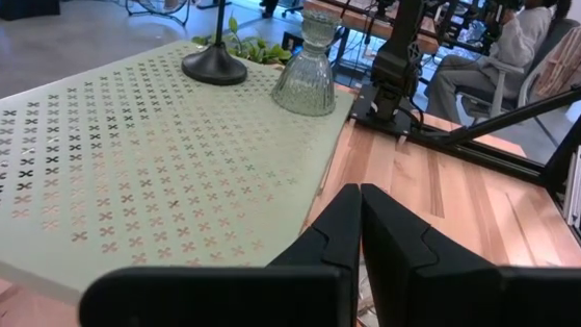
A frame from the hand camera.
Q1. I need to line up with the slim black stemmed holder at x=214, y=60. How far sideways, in cm?
A1. 14 cm to the left

Q2. From where this photo was taken, how far away is the slim black stemmed holder at x=214, y=60, in cm?
A2. Approximately 36 cm

Q3. wrist view, fingers at the slim black stemmed holder at x=214, y=60, up or down?
A3. Up

